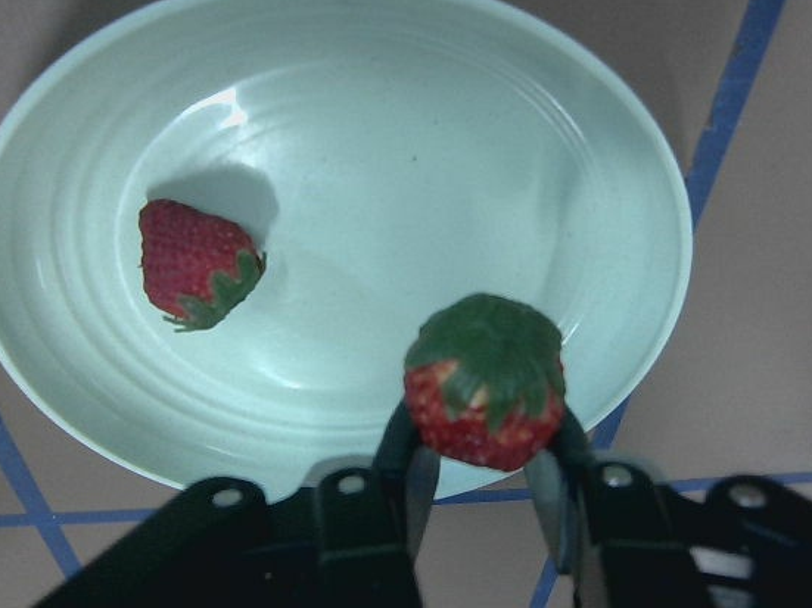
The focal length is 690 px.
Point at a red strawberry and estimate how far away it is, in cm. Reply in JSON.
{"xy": [201, 262], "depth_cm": 17.5}
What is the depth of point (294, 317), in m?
0.220
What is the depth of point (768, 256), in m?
0.232
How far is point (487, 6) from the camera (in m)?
0.143
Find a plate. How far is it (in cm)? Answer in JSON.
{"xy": [420, 147], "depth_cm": 18.6}
